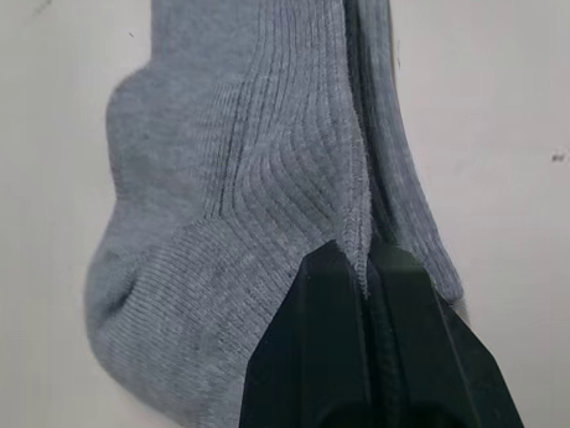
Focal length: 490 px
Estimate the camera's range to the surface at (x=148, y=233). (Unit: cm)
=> 12.9
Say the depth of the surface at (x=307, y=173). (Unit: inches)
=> 4.3
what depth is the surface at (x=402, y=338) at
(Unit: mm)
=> 64
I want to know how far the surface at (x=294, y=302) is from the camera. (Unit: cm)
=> 7.4
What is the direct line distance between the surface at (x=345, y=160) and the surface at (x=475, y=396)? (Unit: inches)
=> 2.3
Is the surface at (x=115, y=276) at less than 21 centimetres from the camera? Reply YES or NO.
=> YES
